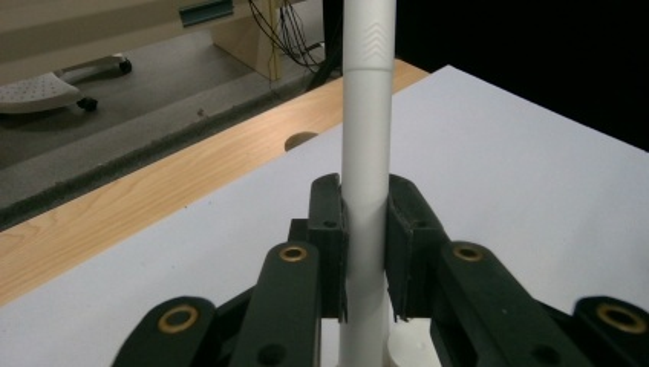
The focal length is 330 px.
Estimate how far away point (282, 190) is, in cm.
30.2
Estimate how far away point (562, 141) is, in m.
0.36
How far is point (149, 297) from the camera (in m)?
0.23
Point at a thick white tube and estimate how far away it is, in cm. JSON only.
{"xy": [368, 42], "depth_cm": 8.2}
